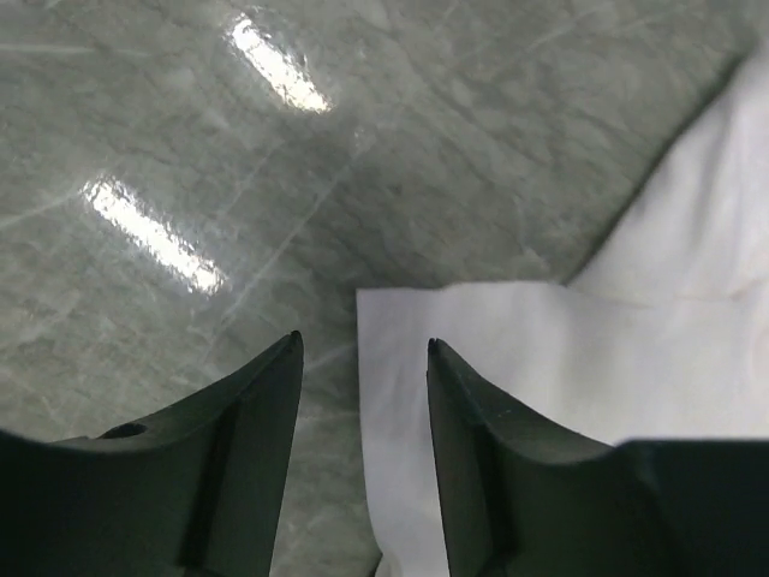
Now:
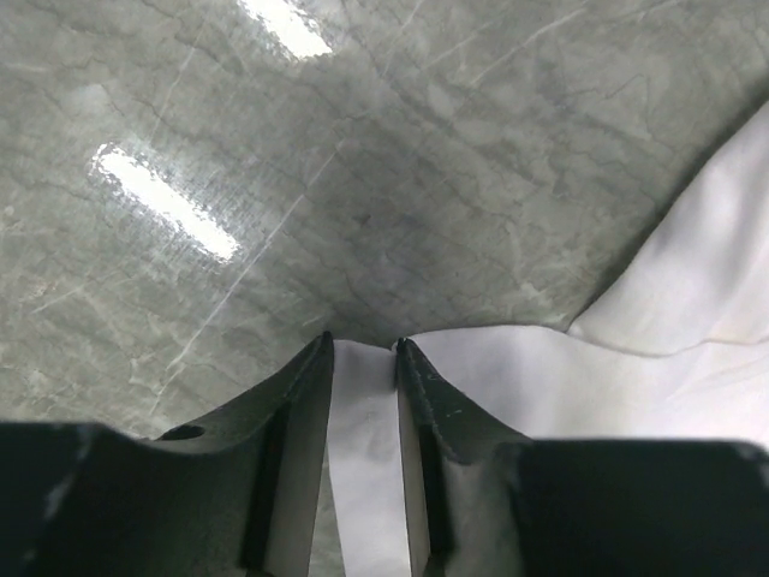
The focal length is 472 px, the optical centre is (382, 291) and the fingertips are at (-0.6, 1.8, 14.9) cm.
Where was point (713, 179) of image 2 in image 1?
[677, 159]
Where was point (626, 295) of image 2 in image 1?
[614, 258]
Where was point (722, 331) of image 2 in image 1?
[693, 290]
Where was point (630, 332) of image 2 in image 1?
[619, 288]
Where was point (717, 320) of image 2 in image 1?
[688, 278]
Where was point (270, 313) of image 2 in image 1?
[314, 269]
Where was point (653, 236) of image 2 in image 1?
[631, 210]
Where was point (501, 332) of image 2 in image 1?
[512, 287]
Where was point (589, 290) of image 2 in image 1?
[581, 256]
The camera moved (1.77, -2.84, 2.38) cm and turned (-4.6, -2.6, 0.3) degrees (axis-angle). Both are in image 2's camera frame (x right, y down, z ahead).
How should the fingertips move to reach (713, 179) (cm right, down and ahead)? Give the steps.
Match in image 1: (677, 159)
Lens distortion: small
With the camera's turn undone = (677, 159) rotated by (4.6, 2.6, -0.3) degrees = (715, 111)
Disparity in y = 111 - 179 = -68 px
Pixels from centre = 111 - 291 = -180 px
Depth = (focal length · move down - pixels from centre · move ahead) / disparity = (472 · (-2.84) - (-180) · 2.38) / (-68) = (-1340.48 - (-428.4)) / (-68) = -912.08 / (-68) = 13.4 cm
Right of the camera = (x - centre x) · depth / focal length = (713 - 382) · 13.4 / 472 = 9.4 cm
Down from the camera = (y - centre y) · depth / focal length = (179 - 291) · 13.4 / 472 = -3.2 cm
Offset = (right, down, depth) - fingertips = (9.4, -3.2, 13.4) - (-0.6, 1.8, 14.9) = (10.0, -5.0, -1.5) cm
Between the fingers? no
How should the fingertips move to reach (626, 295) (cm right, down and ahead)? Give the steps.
Match in image 1: (614, 258)
Lens distortion: small
With the camera's turn undone = (614, 258) rotated by (4.6, 2.6, -0.3) degrees = (643, 217)
Disparity in y = 217 - 295 = -78 px
Pixels from centre = 217 - 291 = -74 px
Depth = (focal length · move down - pixels from centre · move ahead) / disparity = (472 · (-2.84) - (-74) · 2.38) / (-78) = (-1340.48 - (-176.12)) / (-78) = -1164.36 / (-78) = 14.9 cm
Right of the camera = (x - centre x) · depth / focal length = (626 - 382) · 14.9 / 472 = 7.7 cm
Down from the camera = (y - centre y) · depth / focal length = (295 - 291) · 14.9 / 472 = 0.1 cm
Offset = (right, down, depth) - fingertips = (7.7, 0.1, 14.9) - (-0.6, 1.8, 14.9) = (8.3, -1.7, 0.0) cm
Between the fingers? no
